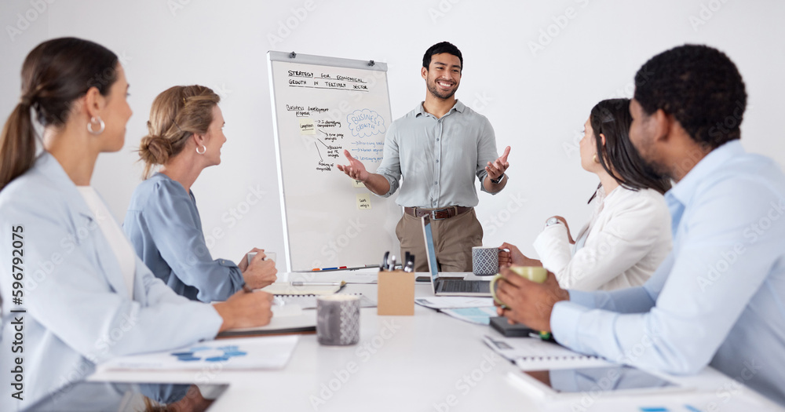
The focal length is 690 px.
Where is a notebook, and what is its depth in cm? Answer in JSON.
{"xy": [541, 354], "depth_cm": 124.8}
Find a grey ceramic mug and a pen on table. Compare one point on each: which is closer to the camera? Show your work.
Grey ceramic mug: at (337, 319), depth ≈ 129.5 cm
Pen on table: at (319, 283), depth ≈ 202.7 cm
Compare the depths: 129.5 < 202.7
Closer: grey ceramic mug
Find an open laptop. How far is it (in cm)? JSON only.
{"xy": [449, 282], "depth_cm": 199.0}
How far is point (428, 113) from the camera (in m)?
3.10
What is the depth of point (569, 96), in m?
3.59
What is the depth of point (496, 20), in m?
3.62
